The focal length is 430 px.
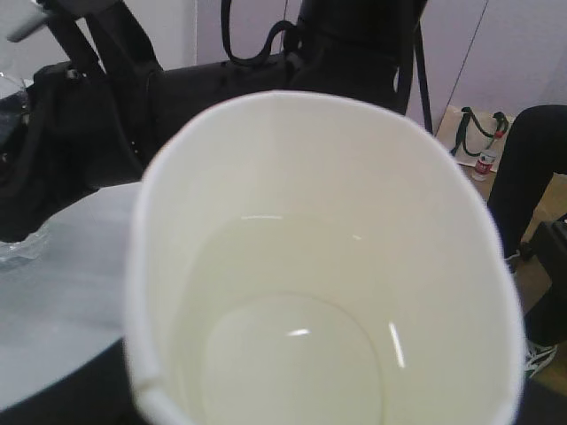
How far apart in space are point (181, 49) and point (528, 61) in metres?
1.346

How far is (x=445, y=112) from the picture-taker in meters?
1.860

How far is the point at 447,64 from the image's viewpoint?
1.758m

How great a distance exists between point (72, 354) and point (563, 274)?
1.031ft

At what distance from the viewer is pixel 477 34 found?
1697 mm

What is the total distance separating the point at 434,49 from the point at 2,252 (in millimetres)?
1756

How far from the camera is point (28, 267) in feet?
0.913

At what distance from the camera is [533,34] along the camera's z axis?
1.682 m

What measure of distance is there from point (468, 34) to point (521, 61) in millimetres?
250

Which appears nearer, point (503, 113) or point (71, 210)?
point (71, 210)

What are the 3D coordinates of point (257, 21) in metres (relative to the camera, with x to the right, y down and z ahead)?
(-0.102, -0.686, 1.703)

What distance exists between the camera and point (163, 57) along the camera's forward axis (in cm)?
144.0

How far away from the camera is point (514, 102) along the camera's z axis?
5.998 ft

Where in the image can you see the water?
(292, 354)

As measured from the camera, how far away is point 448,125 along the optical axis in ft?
6.134

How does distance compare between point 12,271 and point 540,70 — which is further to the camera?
point 540,70

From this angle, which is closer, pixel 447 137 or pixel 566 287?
pixel 566 287

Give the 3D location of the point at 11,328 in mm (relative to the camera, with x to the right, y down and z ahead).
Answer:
(-150, 72, 243)
